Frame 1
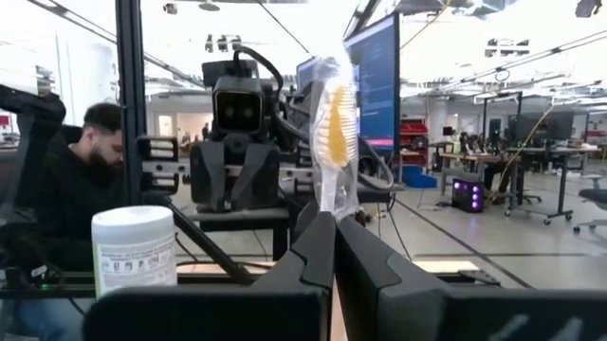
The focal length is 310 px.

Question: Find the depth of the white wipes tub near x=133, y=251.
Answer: Approximately 41.5 centimeters.

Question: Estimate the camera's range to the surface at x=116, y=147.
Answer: Approximately 110.6 centimeters.

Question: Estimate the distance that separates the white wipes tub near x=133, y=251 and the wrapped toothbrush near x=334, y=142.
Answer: Approximately 39.9 centimeters.

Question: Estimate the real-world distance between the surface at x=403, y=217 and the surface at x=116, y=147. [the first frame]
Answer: Approximately 394.0 centimeters.

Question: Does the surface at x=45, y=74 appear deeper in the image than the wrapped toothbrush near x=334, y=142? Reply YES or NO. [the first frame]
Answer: YES.

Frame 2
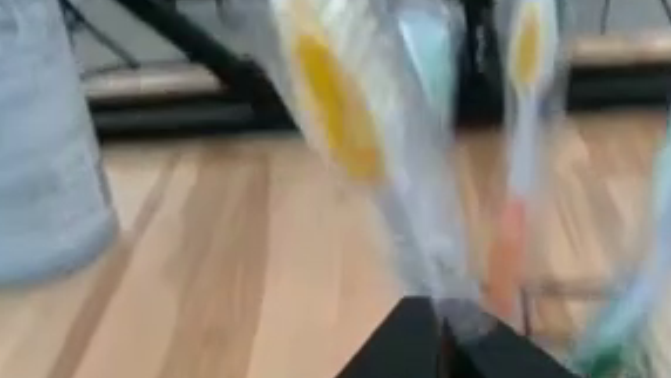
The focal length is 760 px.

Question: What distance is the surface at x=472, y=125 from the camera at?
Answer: Approximately 60.4 centimeters.

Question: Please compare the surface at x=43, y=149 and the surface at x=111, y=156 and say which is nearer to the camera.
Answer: The surface at x=43, y=149.

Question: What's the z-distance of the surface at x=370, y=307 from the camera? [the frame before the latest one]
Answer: Approximately 6.4 centimeters.

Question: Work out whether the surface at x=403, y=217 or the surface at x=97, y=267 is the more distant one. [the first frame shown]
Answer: The surface at x=403, y=217.

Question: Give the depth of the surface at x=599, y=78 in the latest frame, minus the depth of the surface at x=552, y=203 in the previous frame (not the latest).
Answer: -395.3 centimeters.

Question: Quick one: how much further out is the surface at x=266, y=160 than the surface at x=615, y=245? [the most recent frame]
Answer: Approximately 14.4 centimeters.

